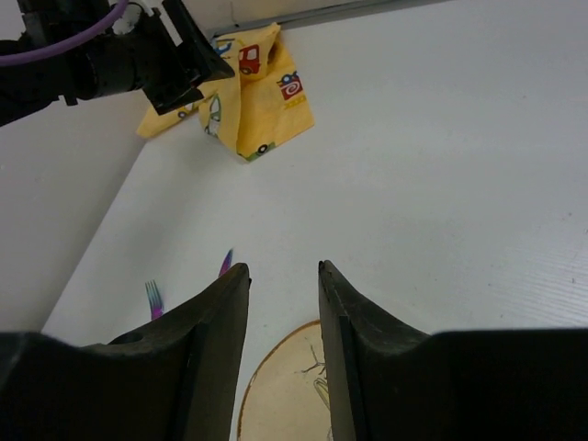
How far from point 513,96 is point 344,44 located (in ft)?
0.886

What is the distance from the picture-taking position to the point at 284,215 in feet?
1.529

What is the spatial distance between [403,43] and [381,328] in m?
0.501

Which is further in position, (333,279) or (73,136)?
(73,136)

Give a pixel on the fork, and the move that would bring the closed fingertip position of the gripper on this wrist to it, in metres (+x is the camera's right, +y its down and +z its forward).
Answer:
[153, 298], offset (-0.202, 0.090, 0.379)

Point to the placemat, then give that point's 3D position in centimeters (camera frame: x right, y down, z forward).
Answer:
[267, 102], at (-4.5, -19.4, 58.3)

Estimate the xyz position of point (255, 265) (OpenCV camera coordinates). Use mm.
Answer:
(-50, 53, 457)

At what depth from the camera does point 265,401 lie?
14.19 inches

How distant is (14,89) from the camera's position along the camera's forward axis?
0.990 feet

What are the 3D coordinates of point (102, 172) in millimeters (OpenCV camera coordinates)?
(-381, -100, 711)

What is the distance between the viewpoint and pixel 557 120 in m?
0.341

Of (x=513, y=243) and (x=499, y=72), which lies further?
(x=499, y=72)

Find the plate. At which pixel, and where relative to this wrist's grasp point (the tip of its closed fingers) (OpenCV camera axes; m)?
(286, 396), offset (-0.004, 0.151, 0.206)

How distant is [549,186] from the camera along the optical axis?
1.053 feet

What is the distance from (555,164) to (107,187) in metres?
0.730

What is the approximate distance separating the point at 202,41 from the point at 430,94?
0.279m

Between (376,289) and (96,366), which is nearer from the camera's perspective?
(96,366)

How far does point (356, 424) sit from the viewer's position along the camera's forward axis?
6.4 cm

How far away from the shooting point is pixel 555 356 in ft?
0.105

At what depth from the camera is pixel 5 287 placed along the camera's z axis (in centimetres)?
62.3
